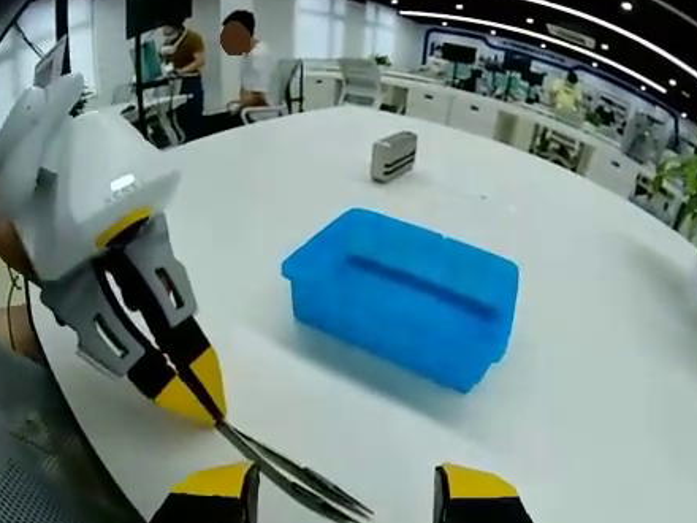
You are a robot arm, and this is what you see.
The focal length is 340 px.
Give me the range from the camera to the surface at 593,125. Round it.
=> ~138 inches.
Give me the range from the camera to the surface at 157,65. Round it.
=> ~54 inches.
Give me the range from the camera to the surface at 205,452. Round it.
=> ~7 inches.
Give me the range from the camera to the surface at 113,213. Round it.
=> ~4 inches.
